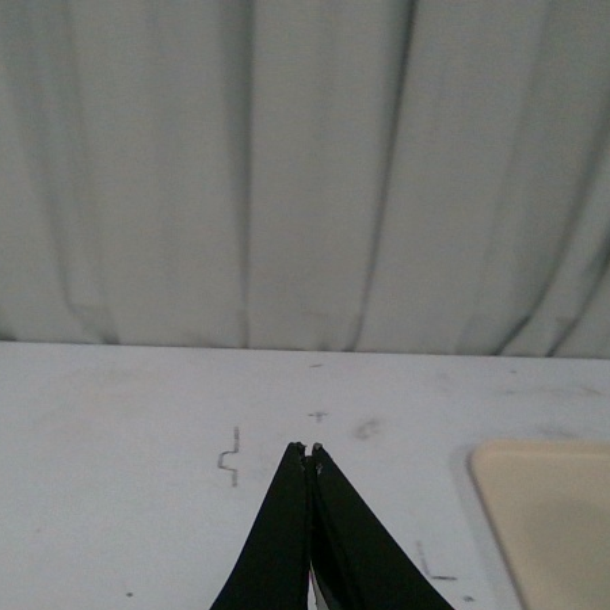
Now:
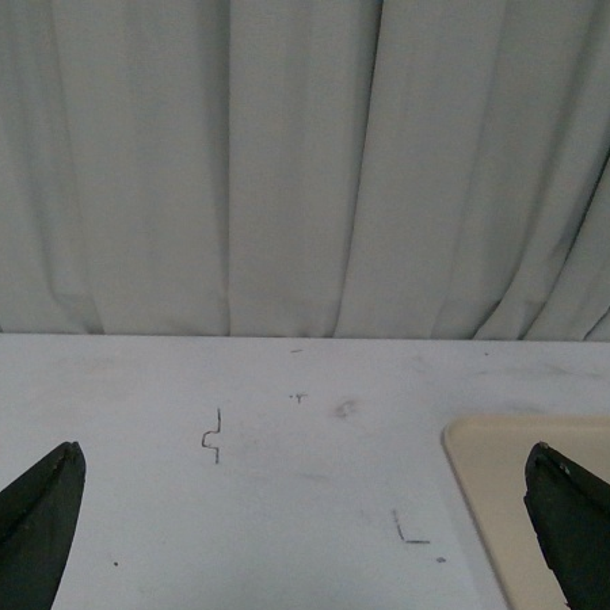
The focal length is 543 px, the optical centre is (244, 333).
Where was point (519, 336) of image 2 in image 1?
[549, 353]
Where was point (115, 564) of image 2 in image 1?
[129, 595]
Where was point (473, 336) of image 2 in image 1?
[500, 353]
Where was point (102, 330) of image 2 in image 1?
[118, 340]
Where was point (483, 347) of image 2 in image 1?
[510, 364]
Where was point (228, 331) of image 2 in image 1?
[246, 343]
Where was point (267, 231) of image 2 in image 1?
[289, 243]
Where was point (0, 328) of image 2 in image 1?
[15, 337]
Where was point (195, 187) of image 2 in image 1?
[215, 199]
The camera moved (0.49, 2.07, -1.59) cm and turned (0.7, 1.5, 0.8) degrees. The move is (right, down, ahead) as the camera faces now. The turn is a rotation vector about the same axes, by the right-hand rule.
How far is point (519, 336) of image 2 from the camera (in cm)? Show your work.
Match in image 1: (549, 353)
Lens distortion: small
With the camera's turn undone = (549, 353) rotated by (-0.7, -1.5, -0.8) degrees = (531, 355)
Shift in y = 355 - 336 = 19 px
Pixels from centre = 355 - 333 = 22 px
Depth = (focal length · move down - pixels from centre · move ahead) / shift = (543 · 2.07 - 22 · (-1.59)) / 19 = (1124.01 - (-34.98)) / 19 = 1158.99 / 19 = 61.0 cm
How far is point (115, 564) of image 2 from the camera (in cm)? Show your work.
Match in image 1: (129, 595)
Lens distortion: small
With the camera's turn undone = (129, 595) rotated by (-0.7, -1.5, -0.8) degrees = (117, 606)
Shift in y = 606 - 564 = 42 px
Pixels from centre = 606 - 333 = 273 px
Depth = (focal length · move down - pixels from centre · move ahead) / shift = (543 · 2.07 - 273 · (-1.59)) / 42 = (1124.01 - (-434.07)) / 42 = 1558.08 / 42 = 37.1 cm
